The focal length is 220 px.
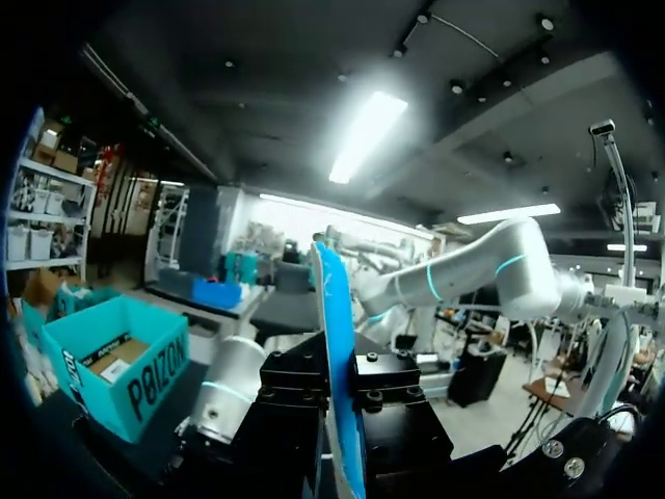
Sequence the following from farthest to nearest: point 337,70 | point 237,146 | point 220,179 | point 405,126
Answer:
point 220,179
point 237,146
point 405,126
point 337,70

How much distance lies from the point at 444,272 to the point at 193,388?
701 millimetres

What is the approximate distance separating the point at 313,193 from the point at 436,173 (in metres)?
2.697

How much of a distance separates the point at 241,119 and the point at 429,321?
151.28 inches

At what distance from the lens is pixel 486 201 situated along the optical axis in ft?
10.986

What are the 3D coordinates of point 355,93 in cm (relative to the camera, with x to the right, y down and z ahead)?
(19.5, -183.1, 198.1)

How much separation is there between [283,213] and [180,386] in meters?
4.476

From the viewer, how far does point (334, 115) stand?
2473mm

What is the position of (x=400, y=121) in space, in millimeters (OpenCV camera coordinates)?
(758, -1646, 2256)

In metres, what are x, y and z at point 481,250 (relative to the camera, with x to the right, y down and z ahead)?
(0.261, -0.010, 0.342)

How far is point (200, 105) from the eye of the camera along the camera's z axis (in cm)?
239.3

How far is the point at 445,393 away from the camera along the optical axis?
1617mm

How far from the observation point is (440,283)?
42.5 cm

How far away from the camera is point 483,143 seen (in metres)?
2.130

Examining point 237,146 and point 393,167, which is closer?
point 393,167

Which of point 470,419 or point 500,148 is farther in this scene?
point 500,148

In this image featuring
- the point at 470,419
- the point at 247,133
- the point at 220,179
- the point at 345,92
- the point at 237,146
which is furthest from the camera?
the point at 220,179

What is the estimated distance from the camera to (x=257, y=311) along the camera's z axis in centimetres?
136.1

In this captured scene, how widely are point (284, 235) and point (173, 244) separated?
7.720ft

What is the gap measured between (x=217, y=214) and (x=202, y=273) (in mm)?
497

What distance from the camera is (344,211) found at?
4.750 m

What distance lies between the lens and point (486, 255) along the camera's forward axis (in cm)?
33.1

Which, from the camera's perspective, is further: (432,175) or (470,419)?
(432,175)
